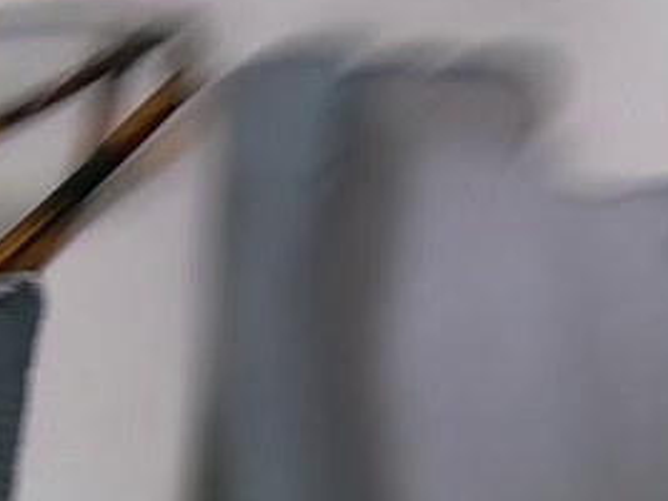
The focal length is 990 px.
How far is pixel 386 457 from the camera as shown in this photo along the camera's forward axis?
151 millimetres

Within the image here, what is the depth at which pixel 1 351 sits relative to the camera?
0.289 ft

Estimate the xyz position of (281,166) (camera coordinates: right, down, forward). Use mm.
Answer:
(-9, -15, 176)

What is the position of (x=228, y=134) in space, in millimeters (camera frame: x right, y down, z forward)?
(-19, -21, 177)

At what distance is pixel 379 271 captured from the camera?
0.169m

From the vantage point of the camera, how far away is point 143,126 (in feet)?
0.569

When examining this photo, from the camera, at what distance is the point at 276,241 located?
0.168m

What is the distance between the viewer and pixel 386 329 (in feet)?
0.537

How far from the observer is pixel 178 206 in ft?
0.548

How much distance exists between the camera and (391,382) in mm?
158

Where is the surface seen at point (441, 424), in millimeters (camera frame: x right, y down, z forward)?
(17, 27, 156)

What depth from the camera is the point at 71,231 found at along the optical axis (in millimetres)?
160
